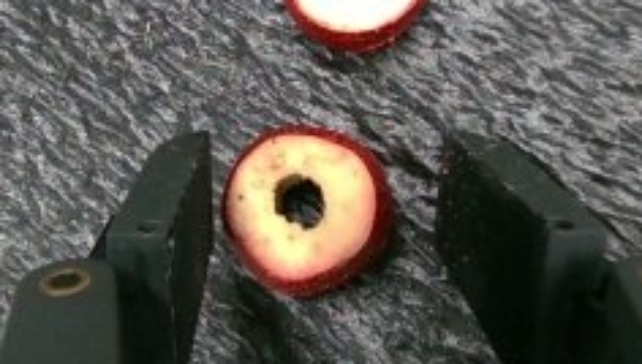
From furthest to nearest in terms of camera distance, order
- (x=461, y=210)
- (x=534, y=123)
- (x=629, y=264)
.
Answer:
(x=534, y=123) > (x=461, y=210) > (x=629, y=264)

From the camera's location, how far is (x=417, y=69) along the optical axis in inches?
4.68

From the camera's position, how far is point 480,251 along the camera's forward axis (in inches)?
3.36

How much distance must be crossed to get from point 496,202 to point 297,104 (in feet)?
0.176

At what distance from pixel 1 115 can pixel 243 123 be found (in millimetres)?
56

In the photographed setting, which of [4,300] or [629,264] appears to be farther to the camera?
[4,300]

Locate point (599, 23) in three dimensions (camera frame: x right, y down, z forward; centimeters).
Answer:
(5.1, -3.0, 11.1)

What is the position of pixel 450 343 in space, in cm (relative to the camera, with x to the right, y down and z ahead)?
(2.3, 2.9, 11.4)

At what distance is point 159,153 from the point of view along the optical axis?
9.1 cm

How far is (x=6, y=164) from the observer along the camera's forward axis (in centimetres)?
12.7

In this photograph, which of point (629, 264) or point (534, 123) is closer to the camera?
point (629, 264)

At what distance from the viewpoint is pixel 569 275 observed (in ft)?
0.233

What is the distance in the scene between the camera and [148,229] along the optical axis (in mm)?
71

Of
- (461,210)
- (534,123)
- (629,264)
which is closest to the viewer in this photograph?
(629,264)

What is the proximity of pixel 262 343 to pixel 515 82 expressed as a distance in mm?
71

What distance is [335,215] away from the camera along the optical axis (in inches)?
4.04

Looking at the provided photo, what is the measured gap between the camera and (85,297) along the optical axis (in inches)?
2.41

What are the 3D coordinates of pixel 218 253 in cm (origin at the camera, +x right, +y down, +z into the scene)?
(-2.2, 1.5, 12.5)

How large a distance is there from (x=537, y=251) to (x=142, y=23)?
0.310ft

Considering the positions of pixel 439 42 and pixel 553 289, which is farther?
pixel 439 42

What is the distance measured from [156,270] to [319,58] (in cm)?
6.7

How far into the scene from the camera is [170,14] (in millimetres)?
125
